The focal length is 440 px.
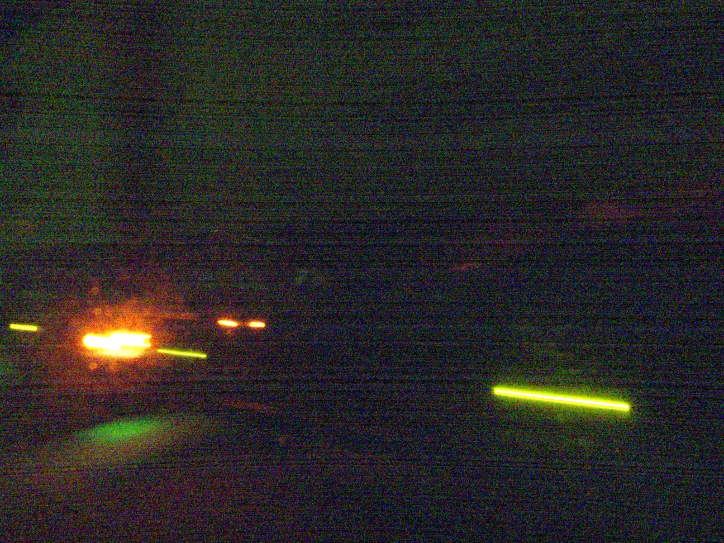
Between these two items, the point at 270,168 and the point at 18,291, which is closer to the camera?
the point at 270,168

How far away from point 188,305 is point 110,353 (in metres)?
1.50

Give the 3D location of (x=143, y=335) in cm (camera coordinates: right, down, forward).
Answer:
(-194, 55, 387)

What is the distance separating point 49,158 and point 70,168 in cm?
45

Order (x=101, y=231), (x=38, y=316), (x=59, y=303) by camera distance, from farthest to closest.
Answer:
(x=38, y=316) → (x=59, y=303) → (x=101, y=231)

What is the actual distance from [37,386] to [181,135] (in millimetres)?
3269

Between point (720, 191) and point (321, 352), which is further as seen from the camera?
point (321, 352)

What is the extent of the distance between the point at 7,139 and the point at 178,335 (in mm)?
2988

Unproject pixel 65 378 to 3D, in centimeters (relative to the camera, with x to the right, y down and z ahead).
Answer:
(-288, 100, 419)

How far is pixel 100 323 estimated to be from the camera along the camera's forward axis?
12.9ft

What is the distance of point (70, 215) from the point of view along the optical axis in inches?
160

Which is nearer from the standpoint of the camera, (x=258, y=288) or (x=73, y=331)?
(x=258, y=288)

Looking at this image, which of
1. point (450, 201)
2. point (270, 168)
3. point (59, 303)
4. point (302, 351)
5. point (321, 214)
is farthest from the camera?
point (59, 303)

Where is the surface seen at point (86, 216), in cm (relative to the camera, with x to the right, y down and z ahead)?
(-248, -48, 392)

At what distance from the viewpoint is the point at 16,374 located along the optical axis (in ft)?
16.1

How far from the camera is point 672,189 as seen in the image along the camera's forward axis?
1680 mm

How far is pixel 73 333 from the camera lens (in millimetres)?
4354

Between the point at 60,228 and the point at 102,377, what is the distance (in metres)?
1.43

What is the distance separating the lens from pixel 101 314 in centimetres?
380

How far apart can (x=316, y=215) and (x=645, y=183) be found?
1.59 m

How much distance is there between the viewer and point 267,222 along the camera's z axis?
9.24ft

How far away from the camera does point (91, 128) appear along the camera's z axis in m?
3.88

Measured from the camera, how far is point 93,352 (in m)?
4.08
